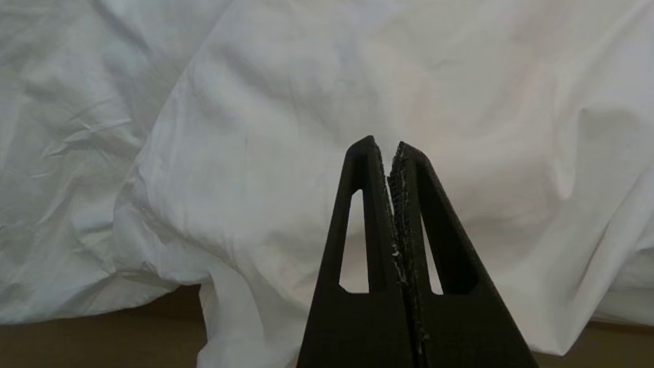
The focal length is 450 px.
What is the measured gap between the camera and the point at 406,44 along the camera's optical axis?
0.688ft

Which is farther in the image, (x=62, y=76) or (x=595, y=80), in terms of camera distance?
(x=62, y=76)

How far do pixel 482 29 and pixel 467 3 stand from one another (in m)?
0.01

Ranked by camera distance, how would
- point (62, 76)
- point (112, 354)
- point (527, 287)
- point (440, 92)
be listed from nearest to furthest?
point (440, 92) → point (527, 287) → point (62, 76) → point (112, 354)

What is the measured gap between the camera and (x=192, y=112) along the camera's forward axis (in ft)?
0.85

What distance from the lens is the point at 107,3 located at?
12.25 inches

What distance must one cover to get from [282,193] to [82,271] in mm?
287

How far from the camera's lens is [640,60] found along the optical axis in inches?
9.38

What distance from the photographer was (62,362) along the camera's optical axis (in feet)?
2.48

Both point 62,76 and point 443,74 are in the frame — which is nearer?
point 443,74

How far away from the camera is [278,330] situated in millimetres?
192

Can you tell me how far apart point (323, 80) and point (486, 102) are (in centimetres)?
7.7

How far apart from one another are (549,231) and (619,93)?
8.2 cm

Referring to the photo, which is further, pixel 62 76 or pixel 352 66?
pixel 62 76

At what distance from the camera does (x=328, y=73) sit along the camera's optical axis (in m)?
0.21

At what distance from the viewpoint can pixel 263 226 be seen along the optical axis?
0.19 m

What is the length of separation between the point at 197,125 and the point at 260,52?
0.05 metres

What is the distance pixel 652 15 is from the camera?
0.849 feet

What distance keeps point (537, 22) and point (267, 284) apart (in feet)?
0.61

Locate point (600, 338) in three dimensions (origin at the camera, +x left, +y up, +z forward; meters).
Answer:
(-0.422, -0.238, 0.680)

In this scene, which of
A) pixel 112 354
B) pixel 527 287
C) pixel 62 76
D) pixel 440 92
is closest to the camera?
pixel 440 92

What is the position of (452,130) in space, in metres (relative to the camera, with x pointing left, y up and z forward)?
(-0.056, 0.024, 0.201)

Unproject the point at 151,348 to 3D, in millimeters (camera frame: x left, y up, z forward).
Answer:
(279, -264, 754)
